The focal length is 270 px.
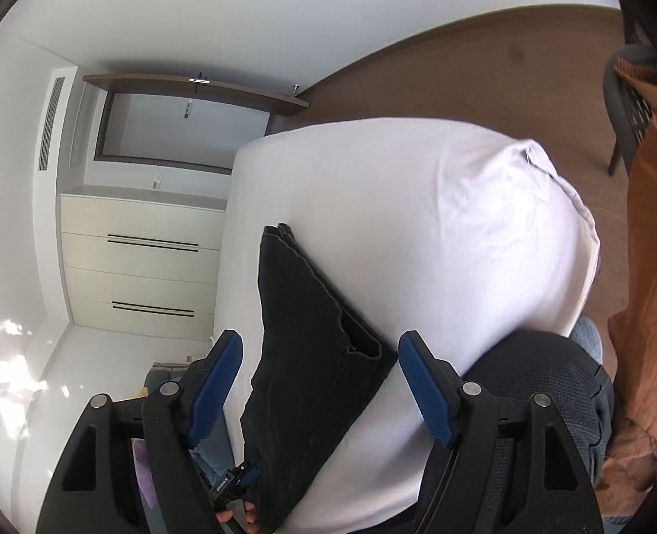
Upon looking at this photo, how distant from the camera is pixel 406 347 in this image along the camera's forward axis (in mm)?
108

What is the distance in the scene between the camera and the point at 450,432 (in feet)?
0.209

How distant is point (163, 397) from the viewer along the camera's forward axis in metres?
0.066

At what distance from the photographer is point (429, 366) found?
0.090 meters

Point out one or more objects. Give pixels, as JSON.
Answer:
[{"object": "dark chair", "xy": [630, 103]}, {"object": "jeans", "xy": [310, 354]}]

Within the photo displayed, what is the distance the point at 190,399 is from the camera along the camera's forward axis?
69 millimetres

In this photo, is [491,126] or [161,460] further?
[491,126]

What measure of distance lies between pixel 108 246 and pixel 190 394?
3.449 m

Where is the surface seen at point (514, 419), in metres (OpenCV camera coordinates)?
(0.060, 0.048, 0.060)

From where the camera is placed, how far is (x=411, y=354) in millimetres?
103

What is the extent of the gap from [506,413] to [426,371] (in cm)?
3.5

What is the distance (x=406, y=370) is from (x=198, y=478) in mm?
90

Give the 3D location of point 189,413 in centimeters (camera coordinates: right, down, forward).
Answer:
(-4.3, 4.4, 6.5)

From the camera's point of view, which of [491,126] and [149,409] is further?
[491,126]

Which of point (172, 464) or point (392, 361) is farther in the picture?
point (392, 361)

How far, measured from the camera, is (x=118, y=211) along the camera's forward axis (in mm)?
2297

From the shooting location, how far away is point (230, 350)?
4.01 inches
